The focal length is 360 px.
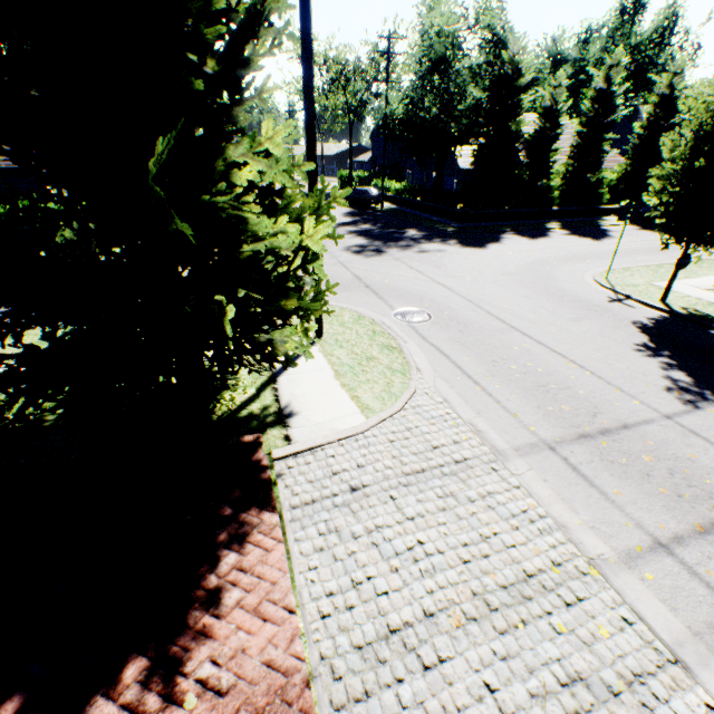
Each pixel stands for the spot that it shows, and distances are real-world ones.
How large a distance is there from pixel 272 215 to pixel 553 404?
6.04 metres

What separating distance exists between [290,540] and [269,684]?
1.38 m

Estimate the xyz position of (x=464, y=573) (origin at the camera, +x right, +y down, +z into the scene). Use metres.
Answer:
(1.20, 2.43, 3.99)

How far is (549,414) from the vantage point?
6.60 metres

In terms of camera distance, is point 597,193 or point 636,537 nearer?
point 636,537

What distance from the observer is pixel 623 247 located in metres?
19.5

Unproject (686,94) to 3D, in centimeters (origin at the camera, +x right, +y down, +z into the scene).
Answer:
(884, -704, 957)

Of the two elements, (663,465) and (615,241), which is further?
(615,241)

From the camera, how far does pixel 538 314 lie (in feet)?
35.8

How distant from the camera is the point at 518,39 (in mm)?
24156

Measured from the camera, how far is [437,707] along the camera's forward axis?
304 centimetres

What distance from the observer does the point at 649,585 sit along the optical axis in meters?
3.96

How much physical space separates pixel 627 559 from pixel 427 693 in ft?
9.32

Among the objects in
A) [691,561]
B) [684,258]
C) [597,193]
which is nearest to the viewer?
[691,561]

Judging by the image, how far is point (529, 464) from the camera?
5480 mm

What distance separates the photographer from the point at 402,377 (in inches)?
295

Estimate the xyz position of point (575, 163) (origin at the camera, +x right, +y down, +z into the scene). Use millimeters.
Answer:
(17106, -15181, 28000)

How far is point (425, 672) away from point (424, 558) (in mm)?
1060

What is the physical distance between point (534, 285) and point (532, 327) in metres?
4.19

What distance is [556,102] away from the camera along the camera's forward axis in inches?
981

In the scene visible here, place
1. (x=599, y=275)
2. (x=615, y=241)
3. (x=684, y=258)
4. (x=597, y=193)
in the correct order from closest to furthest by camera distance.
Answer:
(x=684, y=258), (x=599, y=275), (x=615, y=241), (x=597, y=193)

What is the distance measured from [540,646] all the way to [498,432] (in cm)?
317

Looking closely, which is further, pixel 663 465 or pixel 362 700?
pixel 663 465
